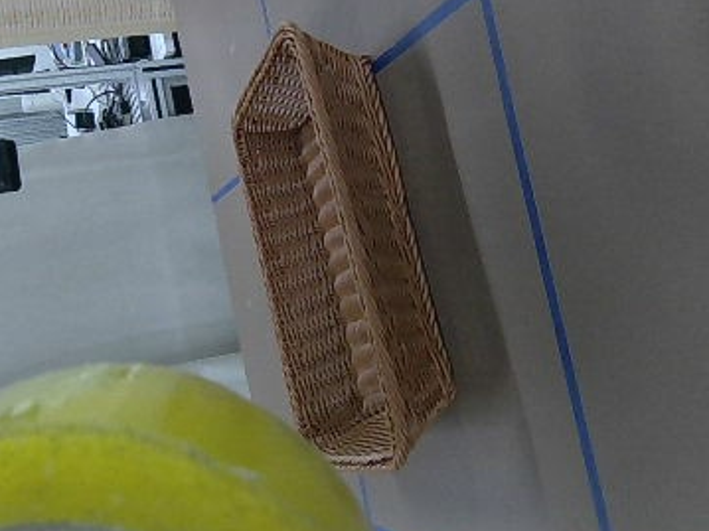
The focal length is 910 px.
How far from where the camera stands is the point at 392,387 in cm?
63.8

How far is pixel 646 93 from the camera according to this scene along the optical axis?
445 millimetres

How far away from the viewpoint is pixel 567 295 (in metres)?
0.536

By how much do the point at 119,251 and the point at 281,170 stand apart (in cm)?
100.6

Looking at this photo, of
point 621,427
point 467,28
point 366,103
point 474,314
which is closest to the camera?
point 621,427

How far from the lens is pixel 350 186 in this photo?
662 mm

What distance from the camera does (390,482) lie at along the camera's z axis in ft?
2.765

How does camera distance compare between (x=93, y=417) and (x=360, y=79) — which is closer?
(x=93, y=417)

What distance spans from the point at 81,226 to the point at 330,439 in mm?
1116

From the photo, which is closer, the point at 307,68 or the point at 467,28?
the point at 467,28

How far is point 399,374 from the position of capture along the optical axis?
64.6 centimetres

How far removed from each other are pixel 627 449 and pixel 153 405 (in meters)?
0.420

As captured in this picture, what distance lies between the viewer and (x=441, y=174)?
645mm

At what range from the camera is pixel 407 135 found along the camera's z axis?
682 millimetres

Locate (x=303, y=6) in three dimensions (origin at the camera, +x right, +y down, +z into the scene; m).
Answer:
(-0.047, -0.239, 0.832)

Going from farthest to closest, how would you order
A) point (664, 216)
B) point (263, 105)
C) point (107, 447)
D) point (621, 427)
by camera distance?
point (263, 105), point (621, 427), point (664, 216), point (107, 447)

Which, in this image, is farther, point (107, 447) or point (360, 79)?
point (360, 79)

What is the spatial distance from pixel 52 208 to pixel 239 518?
1.758 meters

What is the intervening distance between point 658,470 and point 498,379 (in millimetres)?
151

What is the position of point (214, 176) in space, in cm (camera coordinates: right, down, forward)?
(-19.6, -12.4, 126.0)

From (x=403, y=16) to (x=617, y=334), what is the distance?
284mm

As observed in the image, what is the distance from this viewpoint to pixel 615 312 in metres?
0.499

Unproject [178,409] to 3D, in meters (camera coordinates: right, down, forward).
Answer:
(-0.027, 0.022, 0.141)
